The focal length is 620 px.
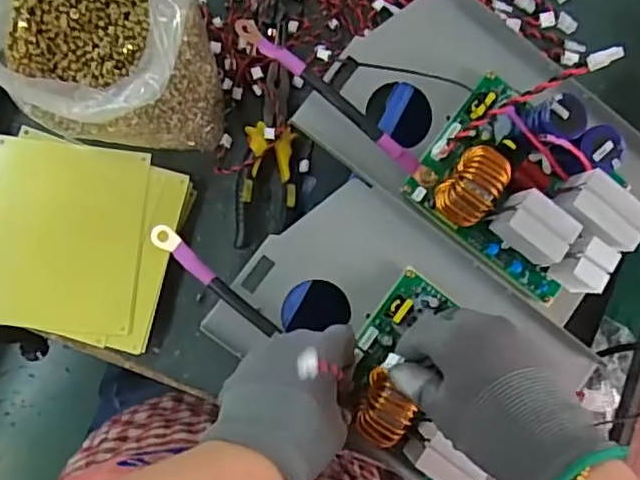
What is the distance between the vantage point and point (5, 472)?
3.930 feet

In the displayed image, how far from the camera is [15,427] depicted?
119.4 cm

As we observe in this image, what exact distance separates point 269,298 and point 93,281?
155mm

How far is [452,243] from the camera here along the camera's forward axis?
48.5 cm

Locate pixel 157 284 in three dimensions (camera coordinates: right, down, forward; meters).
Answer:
(-0.137, 0.037, 0.523)

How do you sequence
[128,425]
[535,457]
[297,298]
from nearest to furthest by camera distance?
[535,457] → [297,298] → [128,425]

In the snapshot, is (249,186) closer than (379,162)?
No

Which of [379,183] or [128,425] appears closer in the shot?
[379,183]

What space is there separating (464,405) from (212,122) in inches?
12.77

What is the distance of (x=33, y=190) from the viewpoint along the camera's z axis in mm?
514

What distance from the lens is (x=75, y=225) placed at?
1.696ft

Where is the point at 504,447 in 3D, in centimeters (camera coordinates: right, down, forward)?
(9.5, 10.7, 32.1)

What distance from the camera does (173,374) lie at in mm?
542

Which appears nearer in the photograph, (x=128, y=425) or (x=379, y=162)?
(x=379, y=162)

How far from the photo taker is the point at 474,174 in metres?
0.44

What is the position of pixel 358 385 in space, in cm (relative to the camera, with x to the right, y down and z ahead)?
(2.9, 11.0, 47.1)

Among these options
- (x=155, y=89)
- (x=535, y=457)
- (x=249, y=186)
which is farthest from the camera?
(x=249, y=186)

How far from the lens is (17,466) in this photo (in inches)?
47.52

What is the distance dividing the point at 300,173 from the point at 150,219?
138 millimetres

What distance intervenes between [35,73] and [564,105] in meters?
0.38

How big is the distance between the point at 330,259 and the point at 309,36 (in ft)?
0.71

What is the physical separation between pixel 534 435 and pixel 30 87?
37.6cm

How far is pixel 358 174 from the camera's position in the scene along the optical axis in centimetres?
48.7
